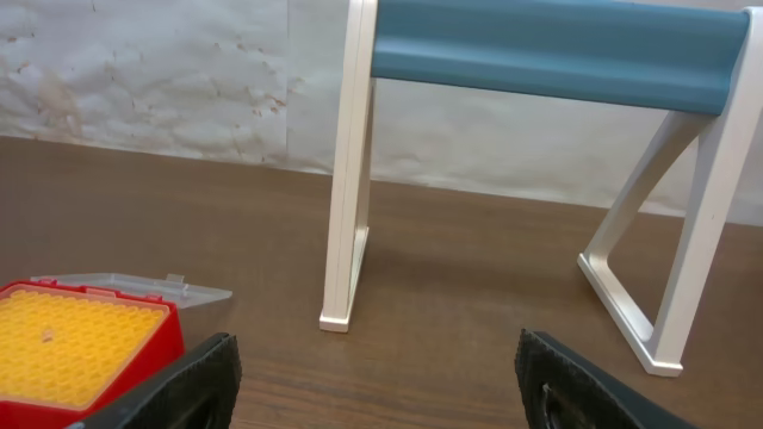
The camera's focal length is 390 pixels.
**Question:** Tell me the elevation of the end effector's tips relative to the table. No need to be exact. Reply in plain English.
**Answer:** The fingertips are 7 inches off the table.

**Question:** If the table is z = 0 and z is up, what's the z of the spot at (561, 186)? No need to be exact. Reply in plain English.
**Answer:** The spot at (561, 186) is 1 inch above the table.

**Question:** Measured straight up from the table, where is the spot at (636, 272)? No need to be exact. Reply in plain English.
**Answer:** Measured up from the table, the spot at (636, 272) is at 0 inches.

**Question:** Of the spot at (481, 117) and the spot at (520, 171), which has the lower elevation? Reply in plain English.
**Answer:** Of the spot at (481, 117) and the spot at (520, 171), the spot at (520, 171) is lower.

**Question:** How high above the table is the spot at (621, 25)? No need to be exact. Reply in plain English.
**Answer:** Relative to the table, the height of the spot at (621, 25) is 10 inches.

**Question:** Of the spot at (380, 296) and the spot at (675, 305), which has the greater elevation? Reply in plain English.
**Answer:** The one that's higher is the spot at (675, 305).

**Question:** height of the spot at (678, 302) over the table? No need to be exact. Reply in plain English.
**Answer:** Relative to the table, the height of the spot at (678, 302) is 3 inches.

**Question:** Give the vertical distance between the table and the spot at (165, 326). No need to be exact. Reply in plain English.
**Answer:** Measured up from the table, the spot at (165, 326) is at 2 inches.

